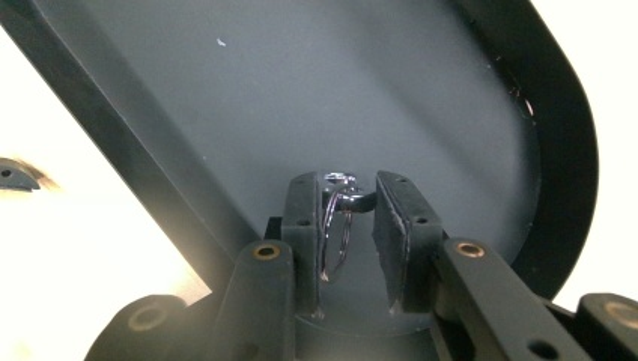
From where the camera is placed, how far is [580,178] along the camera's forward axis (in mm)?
124

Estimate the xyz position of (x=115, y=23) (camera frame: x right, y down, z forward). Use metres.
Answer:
(-0.090, -0.069, 0.143)

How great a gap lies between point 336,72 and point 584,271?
0.148 metres

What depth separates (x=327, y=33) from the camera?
143 millimetres

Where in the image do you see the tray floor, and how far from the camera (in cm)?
[301, 98], 14.5 cm

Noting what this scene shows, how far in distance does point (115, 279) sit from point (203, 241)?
1.94 inches

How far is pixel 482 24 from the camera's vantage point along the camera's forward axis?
0.140 metres

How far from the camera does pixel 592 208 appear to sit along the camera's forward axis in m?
0.118

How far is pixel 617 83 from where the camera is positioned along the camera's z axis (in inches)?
5.83

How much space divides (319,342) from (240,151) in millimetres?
92

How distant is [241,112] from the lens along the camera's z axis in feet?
0.475

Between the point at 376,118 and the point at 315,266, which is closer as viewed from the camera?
the point at 315,266

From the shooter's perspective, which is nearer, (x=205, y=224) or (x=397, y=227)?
(x=397, y=227)

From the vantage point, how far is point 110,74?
14.4 cm

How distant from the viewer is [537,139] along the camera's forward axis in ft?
0.473

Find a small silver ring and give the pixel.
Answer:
(336, 226)

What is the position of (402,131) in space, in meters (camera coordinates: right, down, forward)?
(0.037, -0.022, 0.146)

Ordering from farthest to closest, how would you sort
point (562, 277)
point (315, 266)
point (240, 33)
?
1. point (240, 33)
2. point (562, 277)
3. point (315, 266)

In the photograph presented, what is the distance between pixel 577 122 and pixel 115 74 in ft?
0.625
